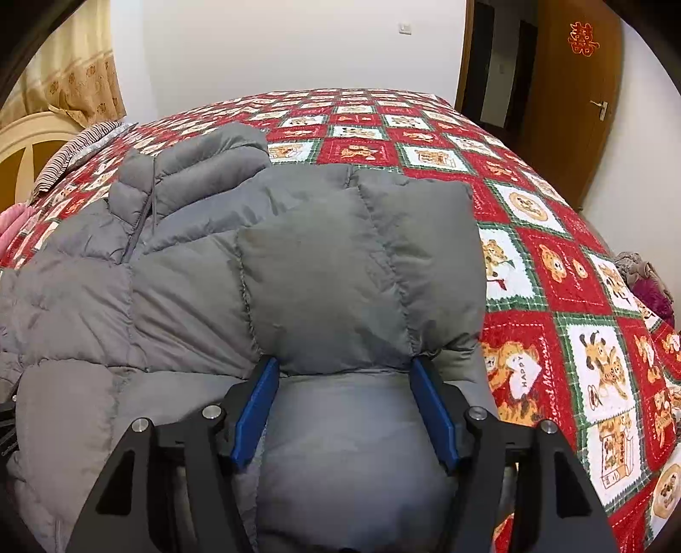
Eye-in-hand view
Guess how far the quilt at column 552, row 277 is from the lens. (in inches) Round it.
approximately 6 in
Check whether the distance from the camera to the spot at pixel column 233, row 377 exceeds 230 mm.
no
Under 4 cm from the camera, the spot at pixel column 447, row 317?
no
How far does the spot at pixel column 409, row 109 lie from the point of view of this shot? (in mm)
approximately 467 mm
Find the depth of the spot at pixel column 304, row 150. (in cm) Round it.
approximately 29 cm
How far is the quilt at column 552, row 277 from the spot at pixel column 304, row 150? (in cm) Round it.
approximately 30 cm
